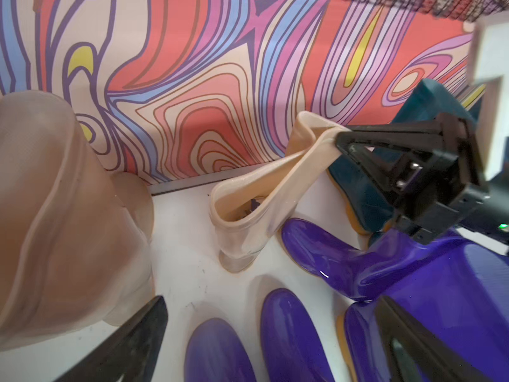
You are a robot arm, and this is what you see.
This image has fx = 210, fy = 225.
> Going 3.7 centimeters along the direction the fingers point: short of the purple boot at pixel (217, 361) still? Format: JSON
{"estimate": true}
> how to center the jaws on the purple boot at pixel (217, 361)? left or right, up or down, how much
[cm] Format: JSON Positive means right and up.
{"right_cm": -7.0, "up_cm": -23.0}
